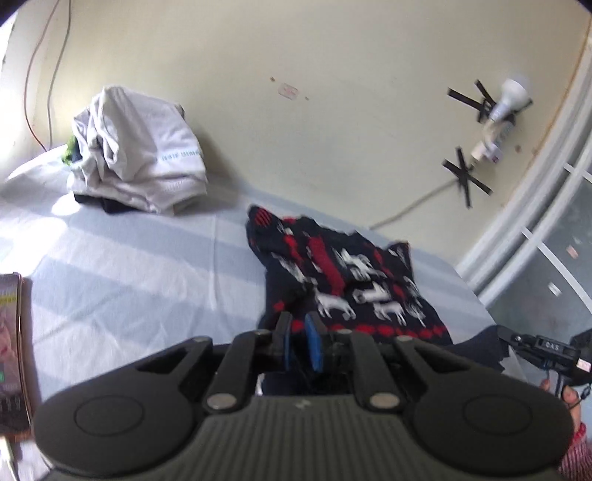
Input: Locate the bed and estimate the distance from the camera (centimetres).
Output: (122, 266), 25.7 centimeters
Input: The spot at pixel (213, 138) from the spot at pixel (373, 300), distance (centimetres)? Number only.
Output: 42.9
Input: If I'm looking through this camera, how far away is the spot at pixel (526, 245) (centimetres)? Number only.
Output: 63.0
